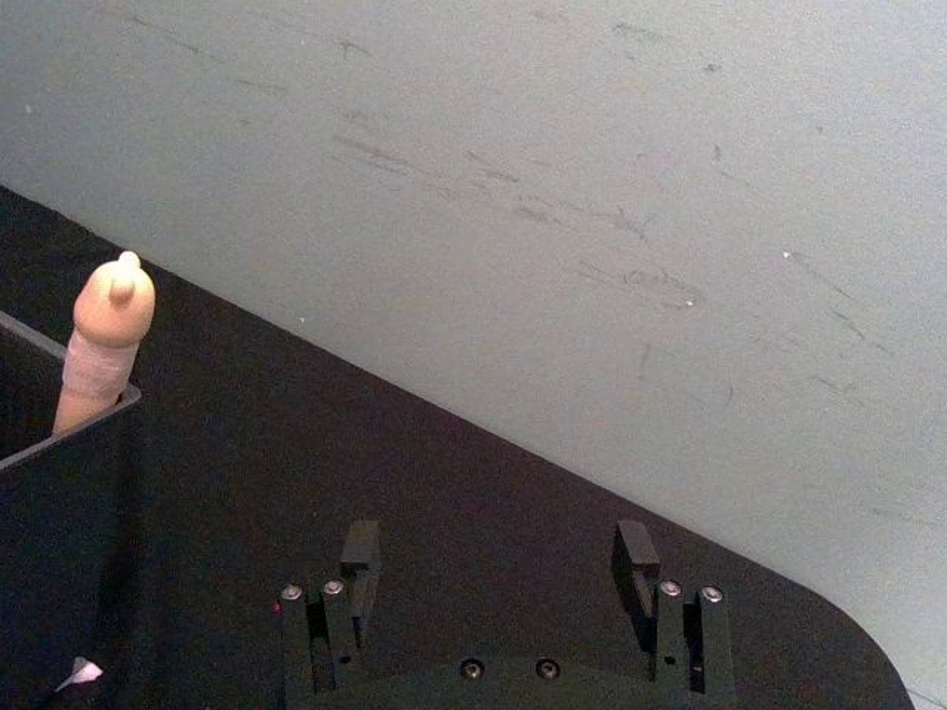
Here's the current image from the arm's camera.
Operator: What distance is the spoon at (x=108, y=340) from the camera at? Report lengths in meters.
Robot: 0.142 meters
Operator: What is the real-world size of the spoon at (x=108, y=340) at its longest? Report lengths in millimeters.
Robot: 44 millimeters
